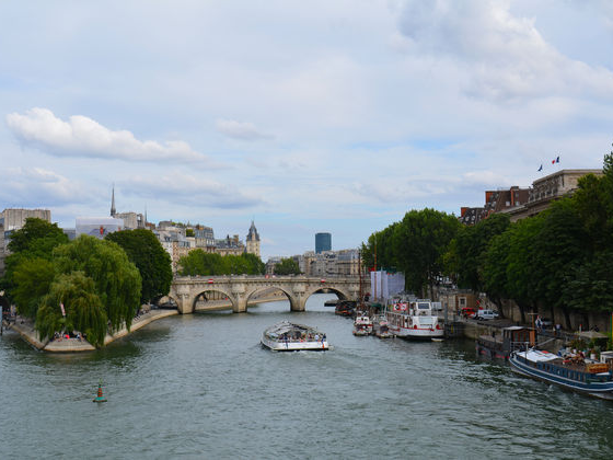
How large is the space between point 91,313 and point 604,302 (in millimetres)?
38845

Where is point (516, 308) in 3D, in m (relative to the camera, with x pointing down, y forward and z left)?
(7.85, 73.30, -21.01)

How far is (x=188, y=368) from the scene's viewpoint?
52459 mm

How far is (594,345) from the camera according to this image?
45837 millimetres

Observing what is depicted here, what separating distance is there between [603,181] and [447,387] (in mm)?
19389

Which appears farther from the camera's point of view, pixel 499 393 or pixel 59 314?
pixel 59 314

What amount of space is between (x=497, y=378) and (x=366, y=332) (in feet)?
103

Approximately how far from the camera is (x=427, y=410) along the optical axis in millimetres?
37922

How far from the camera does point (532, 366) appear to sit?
4562 centimetres

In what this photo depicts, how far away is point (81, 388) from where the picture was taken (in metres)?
43.6

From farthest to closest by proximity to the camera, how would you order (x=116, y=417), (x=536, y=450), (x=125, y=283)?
(x=125, y=283) → (x=116, y=417) → (x=536, y=450)

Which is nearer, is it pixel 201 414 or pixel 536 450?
pixel 536 450

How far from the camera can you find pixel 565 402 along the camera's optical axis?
38921 millimetres

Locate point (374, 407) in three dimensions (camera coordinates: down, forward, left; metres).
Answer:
(9.46, 38.75, -3.64)

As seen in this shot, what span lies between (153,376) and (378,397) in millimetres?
16061

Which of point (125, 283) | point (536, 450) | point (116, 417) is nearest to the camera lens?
point (536, 450)

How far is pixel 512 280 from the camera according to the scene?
62.7 m

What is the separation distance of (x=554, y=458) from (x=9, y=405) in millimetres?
27932

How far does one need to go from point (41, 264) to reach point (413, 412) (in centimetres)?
4745

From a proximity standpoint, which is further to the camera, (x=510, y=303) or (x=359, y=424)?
(x=510, y=303)

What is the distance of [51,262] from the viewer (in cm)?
7489

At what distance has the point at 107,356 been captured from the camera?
2264 inches

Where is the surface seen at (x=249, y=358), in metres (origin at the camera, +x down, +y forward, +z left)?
(10.32, 58.31, 4.61)
